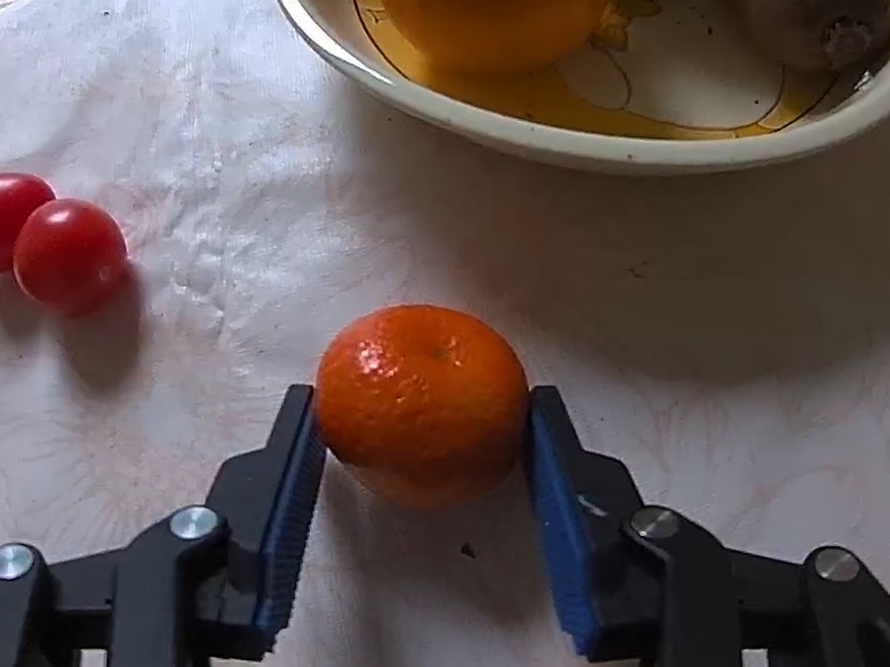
Need depth of the small orange fruit at <419, 389> from the camera. I need it in cm.

10.2 centimeters or so.

From this photo, how wide is the small orange fruit at <419, 389>? I need it in cm.

My estimate is 3.8 centimeters.

